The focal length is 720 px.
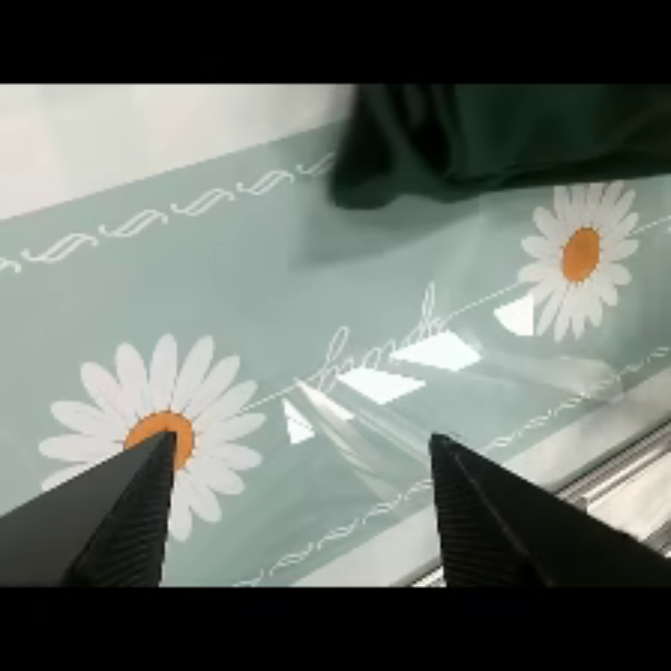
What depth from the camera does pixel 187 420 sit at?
1.213 feet

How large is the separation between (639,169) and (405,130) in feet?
0.66

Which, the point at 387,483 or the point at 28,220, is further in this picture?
the point at 387,483

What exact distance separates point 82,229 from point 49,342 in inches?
2.09

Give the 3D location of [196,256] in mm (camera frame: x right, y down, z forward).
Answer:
(-56, -44, 346)

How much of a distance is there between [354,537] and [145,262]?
8.97 inches

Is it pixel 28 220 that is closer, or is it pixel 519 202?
pixel 28 220

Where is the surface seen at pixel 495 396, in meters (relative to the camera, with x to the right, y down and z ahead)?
(0.124, 0.034, 0.486)

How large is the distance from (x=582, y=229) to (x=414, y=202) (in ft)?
0.48

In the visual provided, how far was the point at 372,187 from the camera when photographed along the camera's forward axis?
38.5 centimetres

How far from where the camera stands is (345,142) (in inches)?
14.53

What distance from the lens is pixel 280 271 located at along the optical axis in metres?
0.37

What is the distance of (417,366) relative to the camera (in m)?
0.44

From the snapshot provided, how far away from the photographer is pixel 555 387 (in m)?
0.52

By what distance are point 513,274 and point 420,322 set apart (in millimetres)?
77

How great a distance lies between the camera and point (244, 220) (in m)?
0.35

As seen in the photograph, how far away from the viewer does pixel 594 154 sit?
1.516 feet

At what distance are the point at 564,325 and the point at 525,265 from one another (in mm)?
65

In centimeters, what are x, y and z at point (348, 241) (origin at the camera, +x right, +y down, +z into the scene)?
(2.0, -5.7, 38.8)

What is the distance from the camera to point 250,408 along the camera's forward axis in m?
0.39
